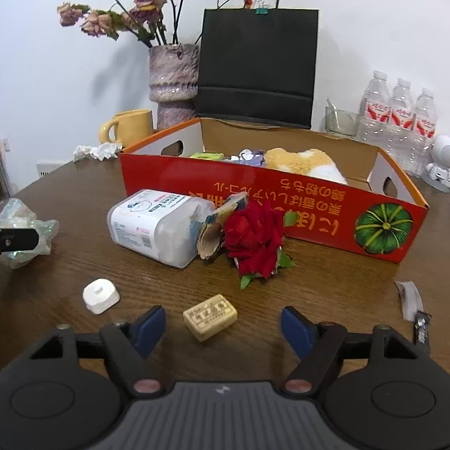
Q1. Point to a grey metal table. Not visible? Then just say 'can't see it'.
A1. can't see it

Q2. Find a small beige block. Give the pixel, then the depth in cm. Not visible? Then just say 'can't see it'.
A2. (209, 316), 17 cm

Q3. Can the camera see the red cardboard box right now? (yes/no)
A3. yes

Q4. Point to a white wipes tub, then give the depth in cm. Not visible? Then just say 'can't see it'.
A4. (156, 226), 20 cm

